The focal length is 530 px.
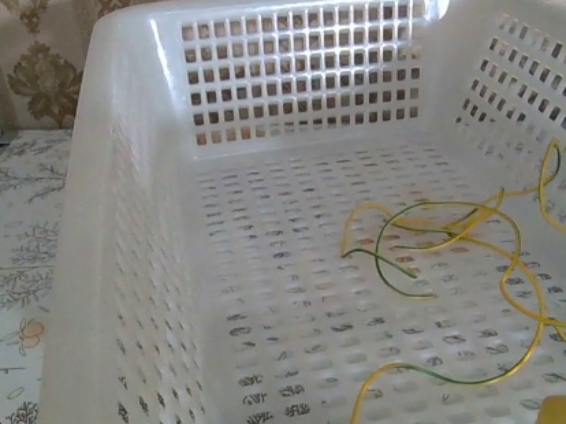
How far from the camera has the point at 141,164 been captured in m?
0.25

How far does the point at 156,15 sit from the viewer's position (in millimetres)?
323

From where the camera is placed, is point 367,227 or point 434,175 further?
point 434,175

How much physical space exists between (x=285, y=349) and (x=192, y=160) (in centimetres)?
17.2

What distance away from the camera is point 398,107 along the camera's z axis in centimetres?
38.6

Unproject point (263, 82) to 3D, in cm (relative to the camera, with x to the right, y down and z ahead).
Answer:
(-1.4, -8.5, 35.8)

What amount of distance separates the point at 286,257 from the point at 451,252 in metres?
0.09

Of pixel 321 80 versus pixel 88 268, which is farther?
pixel 321 80

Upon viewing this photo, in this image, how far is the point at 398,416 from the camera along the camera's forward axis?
217 millimetres

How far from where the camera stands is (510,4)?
321 mm

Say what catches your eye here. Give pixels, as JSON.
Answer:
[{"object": "dark green cord", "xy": [425, 230]}, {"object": "thin yellow cord", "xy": [510, 283]}]

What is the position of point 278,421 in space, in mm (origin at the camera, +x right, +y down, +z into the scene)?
(-2, 86, 215)

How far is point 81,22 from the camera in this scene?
0.42 m

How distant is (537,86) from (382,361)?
17.6cm

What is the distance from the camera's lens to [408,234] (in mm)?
310

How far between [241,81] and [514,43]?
0.545 feet

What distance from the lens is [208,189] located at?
344 millimetres

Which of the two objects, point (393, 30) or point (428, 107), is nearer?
point (393, 30)
